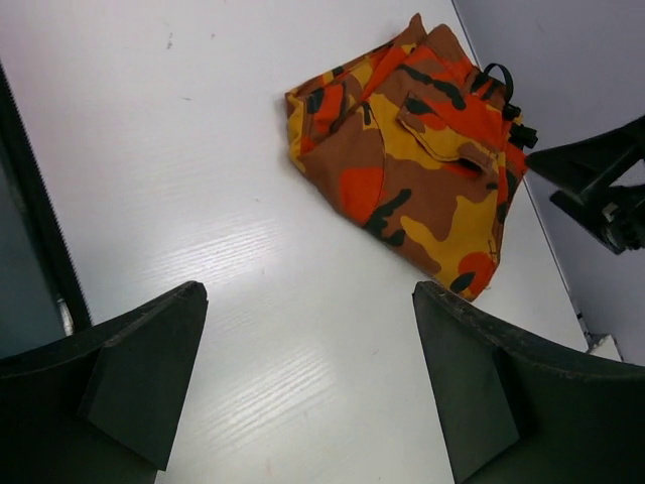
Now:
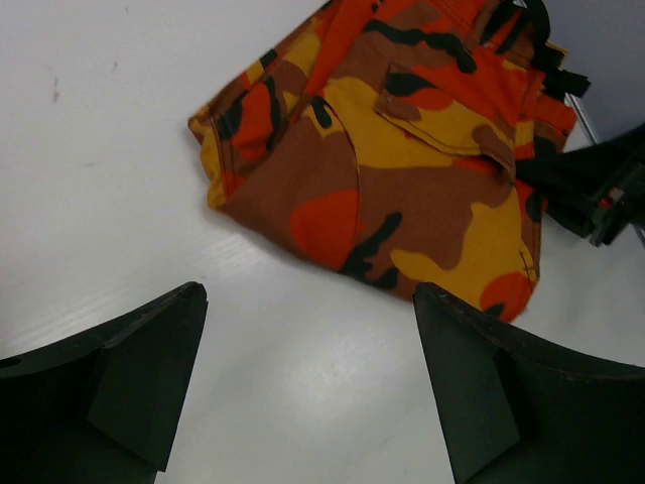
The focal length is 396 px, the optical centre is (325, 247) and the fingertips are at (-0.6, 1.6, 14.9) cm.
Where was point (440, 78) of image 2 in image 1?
[440, 109]
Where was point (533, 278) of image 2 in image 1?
[495, 261]
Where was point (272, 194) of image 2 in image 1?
[330, 158]
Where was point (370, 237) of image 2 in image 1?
[388, 202]
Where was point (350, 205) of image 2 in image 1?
[377, 178]
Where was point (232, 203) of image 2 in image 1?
[303, 159]
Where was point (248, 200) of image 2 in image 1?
[317, 157]
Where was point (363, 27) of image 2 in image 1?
[396, 66]
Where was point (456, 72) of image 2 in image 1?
[451, 107]
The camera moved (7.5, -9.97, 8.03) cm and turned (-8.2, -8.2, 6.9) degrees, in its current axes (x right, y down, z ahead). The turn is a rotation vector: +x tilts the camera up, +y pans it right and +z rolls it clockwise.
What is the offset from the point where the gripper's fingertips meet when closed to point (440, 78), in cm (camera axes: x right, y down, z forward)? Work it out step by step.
Match in image 1: (440, 109)
Lens distortion: small
With the camera's turn undone = (440, 109) rotated by (8.2, 8.2, -6.9) degrees = (491, 14)
Shift in y = 14 - 78 = -64 px
Pixels from centre = 14 - 247 = -233 px
Depth = (focal length * move down - pixels from centre * move ahead) / shift = (396 * (-9.97) - (-233) * 8.03) / (-64) = (-3948.12 - (-1870.99)) / (-64) = -2077.13 / (-64) = 32.5 cm
Right of the camera ≈ 9.6 cm
Down from the camera ≈ -14.1 cm
From the fingertips = (right, down, depth) - fingertips = (9.6, -14.1, 32.5) - (-0.6, 1.6, 14.9) = (10.2, -15.7, 17.6) cm
Is that point where the fingertips would close? no
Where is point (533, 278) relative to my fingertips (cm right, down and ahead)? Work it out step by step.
Match in image 1: (495, 261)
Lens distortion: small
With the camera's turn undone = (495, 261) rotated by (8.2, 8.2, -6.9) degrees = (566, 177)
Shift in y = 177 - 278 = -101 px
Pixels from centre = 177 - 247 = -70 px
Depth = (focal length * move down - pixels from centre * move ahead) / shift = (396 * (-9.97) - (-70) * 8.03) / (-101) = (-3948.12 - (-562.1)) / (-101) = -3386.02 / (-101) = 33.5 cm
Right of the camera ≈ 17.8 cm
Down from the camera ≈ 2.7 cm
From the fingertips = (right, down, depth) - fingertips = (17.8, 2.7, 33.5) - (-0.6, 1.6, 14.9) = (18.4, 1.1, 18.6) cm
Is that point where the fingertips would close? no
